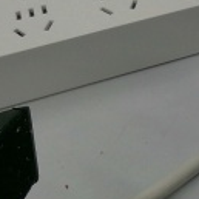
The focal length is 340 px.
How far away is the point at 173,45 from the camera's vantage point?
6.77 inches

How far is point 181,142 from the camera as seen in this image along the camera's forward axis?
145mm

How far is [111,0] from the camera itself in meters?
0.172

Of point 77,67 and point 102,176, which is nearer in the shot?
point 102,176

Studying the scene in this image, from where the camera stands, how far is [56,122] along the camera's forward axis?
16.6cm

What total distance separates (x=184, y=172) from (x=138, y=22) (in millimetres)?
73

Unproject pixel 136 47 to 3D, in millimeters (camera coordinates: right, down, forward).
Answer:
(19, -26, 169)

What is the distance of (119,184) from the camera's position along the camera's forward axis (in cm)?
13.7

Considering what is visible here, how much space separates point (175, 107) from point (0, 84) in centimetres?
8.3

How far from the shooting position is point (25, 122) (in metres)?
0.092

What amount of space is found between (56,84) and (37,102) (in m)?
0.014

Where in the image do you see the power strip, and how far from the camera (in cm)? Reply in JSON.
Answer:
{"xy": [130, 10], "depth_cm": 16.5}

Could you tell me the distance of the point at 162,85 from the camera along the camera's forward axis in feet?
0.559

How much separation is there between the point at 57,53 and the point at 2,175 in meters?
0.090

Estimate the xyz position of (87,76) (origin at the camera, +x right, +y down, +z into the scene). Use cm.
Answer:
(-0.5, -1.2, 17.4)

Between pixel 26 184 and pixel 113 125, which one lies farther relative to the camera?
pixel 113 125

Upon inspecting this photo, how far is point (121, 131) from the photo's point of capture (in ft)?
0.508

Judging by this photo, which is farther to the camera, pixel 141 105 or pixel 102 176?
pixel 141 105
